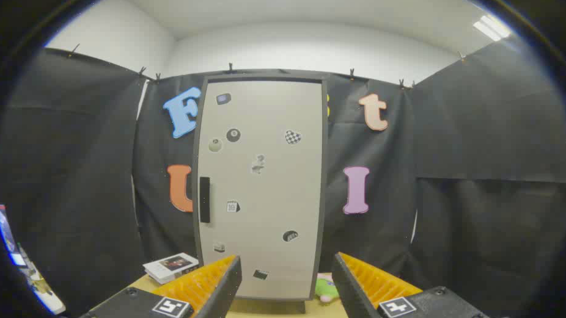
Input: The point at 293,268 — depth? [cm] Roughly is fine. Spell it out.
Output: fifty-five centimetres
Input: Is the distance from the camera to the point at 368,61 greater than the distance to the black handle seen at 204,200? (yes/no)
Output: yes
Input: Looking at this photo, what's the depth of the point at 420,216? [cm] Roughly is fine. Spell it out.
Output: one hundred six centimetres
